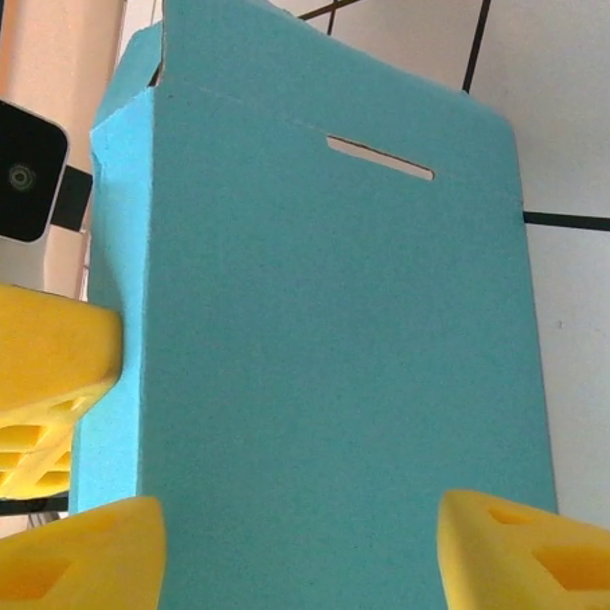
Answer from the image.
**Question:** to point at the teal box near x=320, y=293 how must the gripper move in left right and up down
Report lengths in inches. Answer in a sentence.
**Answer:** Before approaching the teal box near x=320, y=293, the arm must first move 0.2 inches right and 0.9 inches up.

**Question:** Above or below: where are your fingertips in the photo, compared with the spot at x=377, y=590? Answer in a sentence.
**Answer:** In the photo, the fingertips are above the spot at x=377, y=590.

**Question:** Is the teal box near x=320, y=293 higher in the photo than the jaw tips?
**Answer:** Yes.

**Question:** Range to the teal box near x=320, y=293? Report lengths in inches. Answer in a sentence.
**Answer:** In camera coordinates, the teal box near x=320, y=293 has a depth of 4.9 inches.

